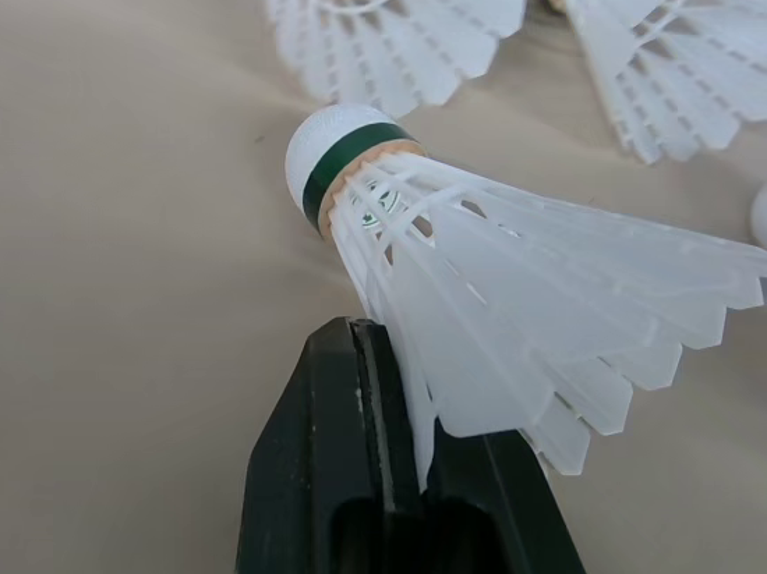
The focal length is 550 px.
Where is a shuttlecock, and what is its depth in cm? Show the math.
Position in the image: (384, 25)
Edge pixels: (276, 31), (515, 31)
Span in the image = 515 - 276 = 239 px
Real span ≈ 5.8 cm
Distance = focal length * real span / span in the image = 550 * 5.8 / 239 = 13.3 cm
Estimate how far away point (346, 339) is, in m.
0.081
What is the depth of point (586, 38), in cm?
13.8
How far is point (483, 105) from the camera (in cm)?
13.1
